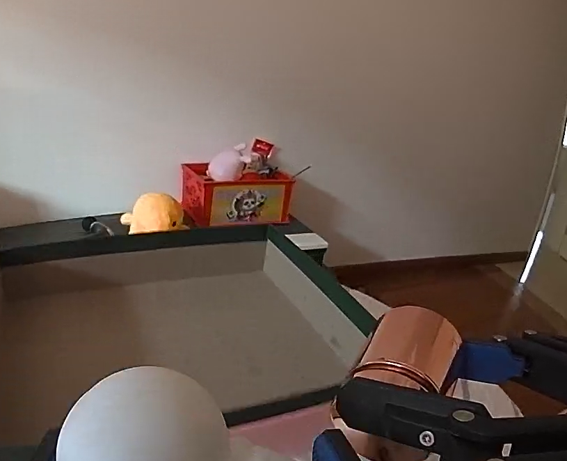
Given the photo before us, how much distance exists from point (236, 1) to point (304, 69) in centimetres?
36.2

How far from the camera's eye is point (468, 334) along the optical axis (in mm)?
1897

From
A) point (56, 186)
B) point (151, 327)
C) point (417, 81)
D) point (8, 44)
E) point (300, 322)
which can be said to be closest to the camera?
point (151, 327)

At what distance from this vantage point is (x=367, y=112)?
5.839 feet

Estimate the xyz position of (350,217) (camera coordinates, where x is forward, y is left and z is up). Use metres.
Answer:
(1.947, -0.308, 0.065)

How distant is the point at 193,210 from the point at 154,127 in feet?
1.017

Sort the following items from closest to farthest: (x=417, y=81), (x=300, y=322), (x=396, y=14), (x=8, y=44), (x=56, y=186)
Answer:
(x=300, y=322) → (x=8, y=44) → (x=56, y=186) → (x=396, y=14) → (x=417, y=81)

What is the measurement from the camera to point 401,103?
1856 millimetres

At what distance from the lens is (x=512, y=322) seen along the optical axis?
2130 mm

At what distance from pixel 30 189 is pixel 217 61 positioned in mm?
743

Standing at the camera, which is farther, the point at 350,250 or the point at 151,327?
the point at 350,250

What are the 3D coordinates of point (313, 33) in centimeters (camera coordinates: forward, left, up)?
(151.8, -14.5, 75.5)

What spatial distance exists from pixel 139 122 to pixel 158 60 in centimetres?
22.0

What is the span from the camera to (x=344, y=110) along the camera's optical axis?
171.5 cm

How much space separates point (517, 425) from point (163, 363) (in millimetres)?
267

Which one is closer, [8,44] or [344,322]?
[344,322]

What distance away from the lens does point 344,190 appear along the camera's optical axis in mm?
1868

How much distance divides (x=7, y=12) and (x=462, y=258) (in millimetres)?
2617

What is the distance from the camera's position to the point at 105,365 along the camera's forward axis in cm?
29.2

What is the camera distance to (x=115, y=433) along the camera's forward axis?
79 millimetres

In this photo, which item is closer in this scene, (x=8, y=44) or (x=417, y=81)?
(x=8, y=44)

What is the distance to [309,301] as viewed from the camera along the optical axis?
394 mm

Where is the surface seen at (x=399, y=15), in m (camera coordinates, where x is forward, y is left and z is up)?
(1.685, -0.548, 0.959)
